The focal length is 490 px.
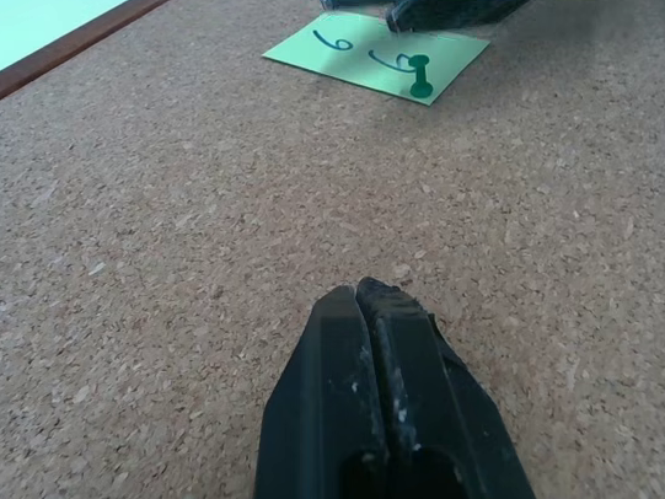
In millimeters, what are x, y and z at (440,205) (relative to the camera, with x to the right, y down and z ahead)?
(28, -11, 129)

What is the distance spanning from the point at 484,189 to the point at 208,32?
15.4 cm

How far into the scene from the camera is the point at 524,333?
0.333ft

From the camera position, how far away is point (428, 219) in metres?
0.126

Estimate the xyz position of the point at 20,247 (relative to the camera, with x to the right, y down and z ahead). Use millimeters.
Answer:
(-88, -1, 133)

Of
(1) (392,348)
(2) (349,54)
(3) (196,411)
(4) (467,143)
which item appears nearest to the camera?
(1) (392,348)

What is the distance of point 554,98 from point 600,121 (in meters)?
0.017

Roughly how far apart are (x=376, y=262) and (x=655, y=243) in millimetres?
65

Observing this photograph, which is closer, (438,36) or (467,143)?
(467,143)

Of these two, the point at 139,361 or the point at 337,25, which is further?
the point at 337,25

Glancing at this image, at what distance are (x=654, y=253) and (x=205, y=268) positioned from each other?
4.19 inches

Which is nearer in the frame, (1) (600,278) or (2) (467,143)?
(1) (600,278)

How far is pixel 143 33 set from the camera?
0.226 m

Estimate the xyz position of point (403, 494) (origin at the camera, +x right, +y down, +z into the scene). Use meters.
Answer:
(0.009, 0.031, 0.060)

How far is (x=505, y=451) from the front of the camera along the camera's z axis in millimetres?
61

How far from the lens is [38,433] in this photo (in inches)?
3.76

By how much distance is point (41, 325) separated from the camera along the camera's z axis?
0.114 meters

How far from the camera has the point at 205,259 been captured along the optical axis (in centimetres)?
12.3

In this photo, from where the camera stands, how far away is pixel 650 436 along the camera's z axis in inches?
3.37

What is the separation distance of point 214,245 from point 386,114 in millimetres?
73

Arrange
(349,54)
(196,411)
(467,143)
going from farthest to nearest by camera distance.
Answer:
1. (349,54)
2. (467,143)
3. (196,411)

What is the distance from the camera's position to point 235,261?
0.122 meters

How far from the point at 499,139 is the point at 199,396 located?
0.111 meters
